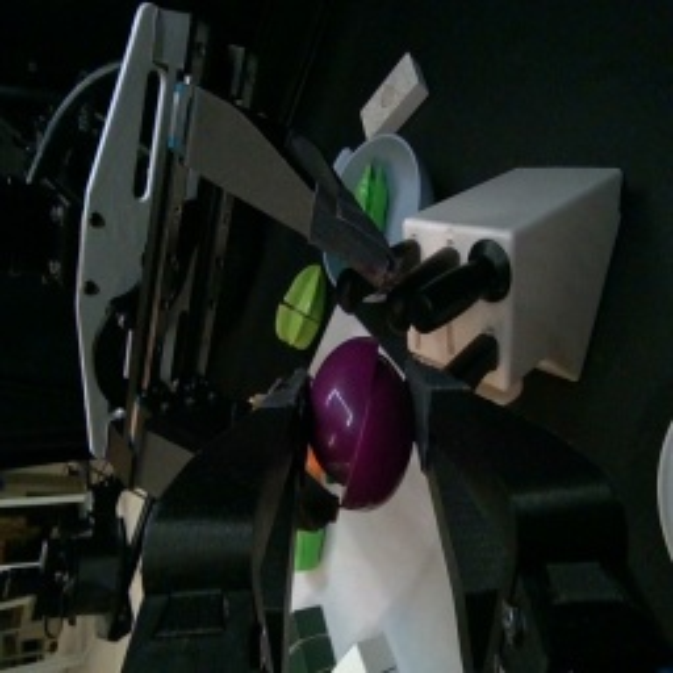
- Range to the point at 329,308? Use a full sentence.
- From the lens, the point at 329,308 is about 47.5 cm away.
- depth from camera for the point at 611,379
Use a full sentence.
- The distance between the lens and the point at 611,379 is 25.9 cm.
- Estimate the extra distance from the camera to the point at 632,240 compared with the point at 498,340. Use a full sentence.
- The additional distance from the camera to the point at 632,240, beyond the point at 498,340, is 5.5 cm.
- how far apart the point at 498,340 and the point at 611,379
Use a full sentence.
- The direct distance between the point at 498,340 and the point at 611,379 works out to 10.9 cm.
- distance camera the point at 632,82
Use a full sentence.
- The distance from the camera to the point at 632,82 is 27.3 cm.
